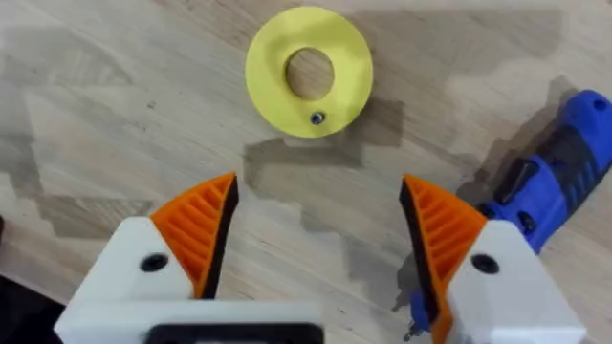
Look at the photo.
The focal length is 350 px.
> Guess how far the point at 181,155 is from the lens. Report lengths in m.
~0.286 m.
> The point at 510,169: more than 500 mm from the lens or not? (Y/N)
N.
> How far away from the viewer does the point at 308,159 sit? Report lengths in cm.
~27.7 cm.
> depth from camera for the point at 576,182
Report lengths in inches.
~8.8 in.
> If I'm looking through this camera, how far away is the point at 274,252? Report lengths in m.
~0.307 m.
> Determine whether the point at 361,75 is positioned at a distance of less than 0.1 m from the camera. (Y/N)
N.
